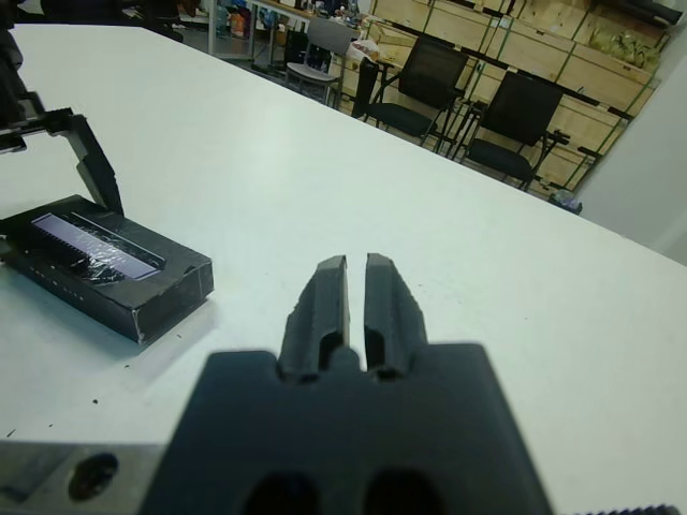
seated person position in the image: No seated person in this image
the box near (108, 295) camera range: 16 centimeters
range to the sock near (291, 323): Not in frame
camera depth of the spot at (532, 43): 258 centimeters
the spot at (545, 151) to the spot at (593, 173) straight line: 54 centimeters
